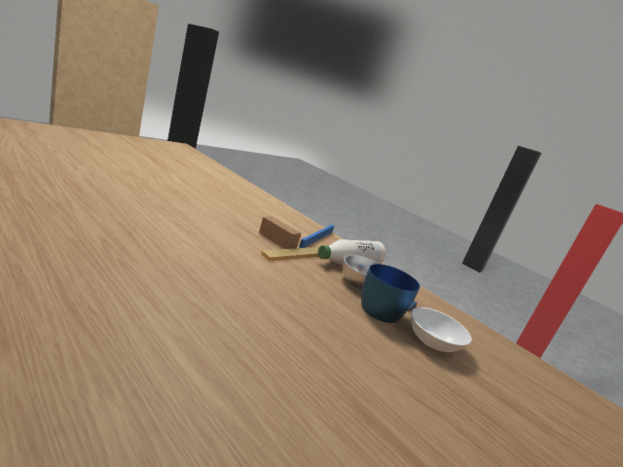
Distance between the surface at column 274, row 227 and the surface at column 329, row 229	0.210m
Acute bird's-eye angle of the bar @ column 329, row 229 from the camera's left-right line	65 degrees
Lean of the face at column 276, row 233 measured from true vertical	0 degrees
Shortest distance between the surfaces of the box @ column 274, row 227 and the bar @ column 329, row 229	0.016m
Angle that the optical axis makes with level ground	19 degrees
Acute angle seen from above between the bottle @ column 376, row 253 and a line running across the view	34 degrees
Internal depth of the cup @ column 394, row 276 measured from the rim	0.072m
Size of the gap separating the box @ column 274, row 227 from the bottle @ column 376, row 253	0.056m
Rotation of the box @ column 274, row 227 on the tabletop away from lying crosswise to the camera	38 degrees
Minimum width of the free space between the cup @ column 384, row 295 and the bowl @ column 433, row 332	0.007m
